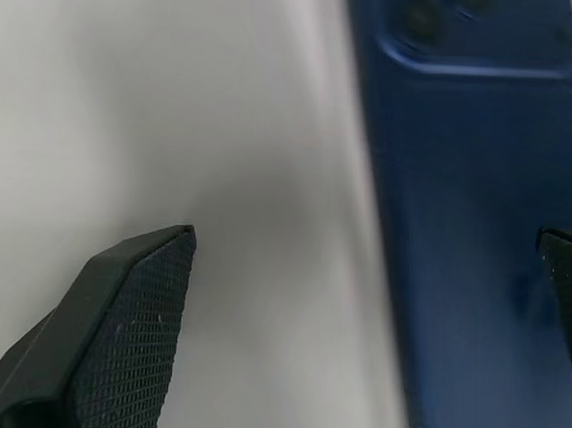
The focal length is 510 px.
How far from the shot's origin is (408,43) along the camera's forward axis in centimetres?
11.9

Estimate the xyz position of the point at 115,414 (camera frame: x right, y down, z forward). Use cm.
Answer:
(-2.2, 2.6, 6.7)

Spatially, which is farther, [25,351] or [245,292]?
[245,292]

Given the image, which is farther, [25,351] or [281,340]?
[281,340]

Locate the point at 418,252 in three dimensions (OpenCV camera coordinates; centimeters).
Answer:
(3.1, 0.9, 11.5)

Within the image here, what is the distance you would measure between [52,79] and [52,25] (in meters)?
0.011

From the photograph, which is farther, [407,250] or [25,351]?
[407,250]

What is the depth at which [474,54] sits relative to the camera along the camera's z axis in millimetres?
124

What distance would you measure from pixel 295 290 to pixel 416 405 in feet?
0.127

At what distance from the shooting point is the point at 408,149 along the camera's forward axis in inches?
4.61

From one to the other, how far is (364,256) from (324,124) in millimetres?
31

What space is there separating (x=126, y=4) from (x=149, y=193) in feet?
0.127

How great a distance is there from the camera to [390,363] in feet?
0.378

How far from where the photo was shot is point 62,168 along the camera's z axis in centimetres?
9.6

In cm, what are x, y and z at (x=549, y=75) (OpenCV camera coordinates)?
(7.2, -3.8, 13.3)

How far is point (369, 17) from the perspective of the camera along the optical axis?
0.385 ft

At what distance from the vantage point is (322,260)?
0.111 m

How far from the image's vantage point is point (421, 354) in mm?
113

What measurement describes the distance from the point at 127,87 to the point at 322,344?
6.6 centimetres

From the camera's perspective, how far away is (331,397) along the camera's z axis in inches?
4.29
